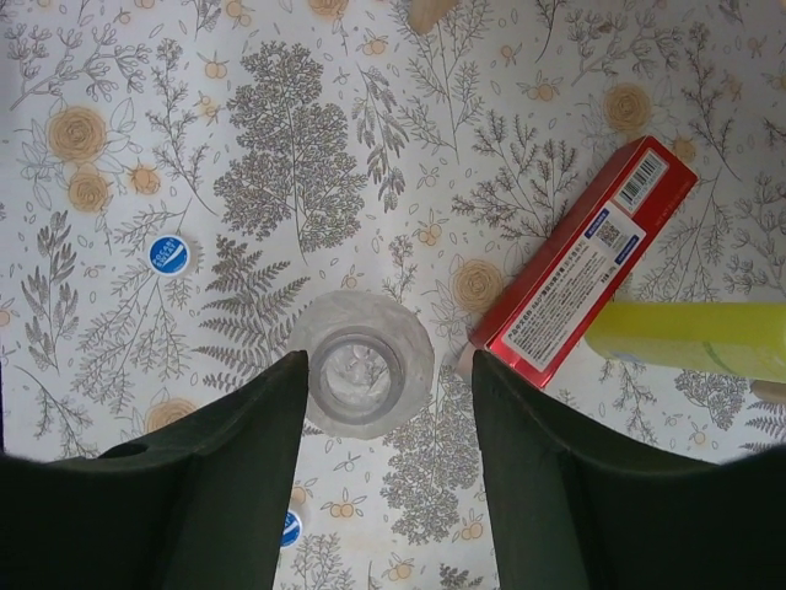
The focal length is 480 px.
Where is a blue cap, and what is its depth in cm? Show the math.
Position in the image: (170, 252)
Endpoints: (149, 255), (189, 255)
Size in pixels = 189 - 149 = 40 px
Physical size ≈ 2.7 cm
Distance from the camera = focal length * physical size / size in pixels = 480 * 2.7 / 40 = 32.4 cm
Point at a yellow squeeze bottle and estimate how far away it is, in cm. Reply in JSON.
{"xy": [732, 338], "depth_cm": 22.3}
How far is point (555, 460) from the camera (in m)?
0.071
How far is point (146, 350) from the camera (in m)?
0.334
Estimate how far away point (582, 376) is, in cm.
36.2
